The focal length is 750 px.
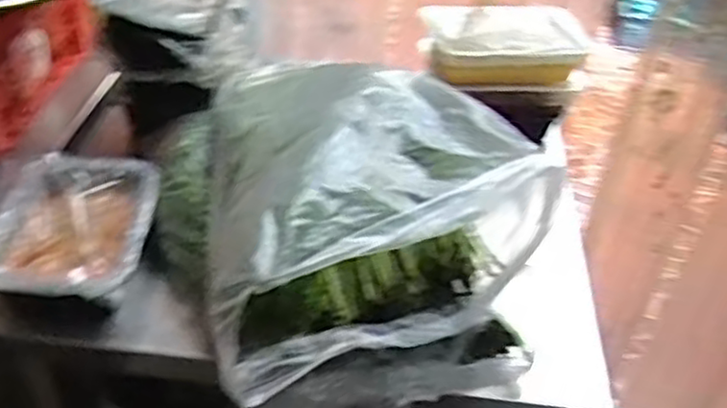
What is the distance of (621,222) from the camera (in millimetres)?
1104

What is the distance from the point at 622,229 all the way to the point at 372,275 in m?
0.60

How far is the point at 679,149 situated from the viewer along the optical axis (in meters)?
1.03

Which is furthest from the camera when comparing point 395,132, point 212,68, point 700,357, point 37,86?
point 700,357

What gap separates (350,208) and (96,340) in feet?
1.02

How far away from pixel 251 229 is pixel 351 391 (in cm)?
21.6

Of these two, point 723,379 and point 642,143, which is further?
point 723,379

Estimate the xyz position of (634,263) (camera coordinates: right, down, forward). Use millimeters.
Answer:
(428, 94, 1205)

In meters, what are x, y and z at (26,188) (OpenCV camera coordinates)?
(-0.347, -0.016, 0.769)

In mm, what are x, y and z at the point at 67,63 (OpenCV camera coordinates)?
(-414, -196, 1046)

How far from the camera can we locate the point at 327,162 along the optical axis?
566 millimetres

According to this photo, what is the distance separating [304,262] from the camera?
1.598 ft

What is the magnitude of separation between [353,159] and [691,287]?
3.259 feet

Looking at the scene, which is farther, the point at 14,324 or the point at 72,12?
the point at 72,12

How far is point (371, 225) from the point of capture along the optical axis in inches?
20.93

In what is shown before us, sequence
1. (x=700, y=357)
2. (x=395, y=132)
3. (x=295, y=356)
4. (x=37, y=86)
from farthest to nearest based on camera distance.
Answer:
(x=700, y=357) > (x=37, y=86) > (x=395, y=132) > (x=295, y=356)

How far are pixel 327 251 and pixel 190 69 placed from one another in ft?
1.44

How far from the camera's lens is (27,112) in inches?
36.56

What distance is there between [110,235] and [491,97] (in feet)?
1.59

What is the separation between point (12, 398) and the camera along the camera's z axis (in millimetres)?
832

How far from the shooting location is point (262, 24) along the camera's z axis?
44.79 inches

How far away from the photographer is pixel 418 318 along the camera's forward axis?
63.7cm

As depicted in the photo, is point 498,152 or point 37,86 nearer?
point 498,152
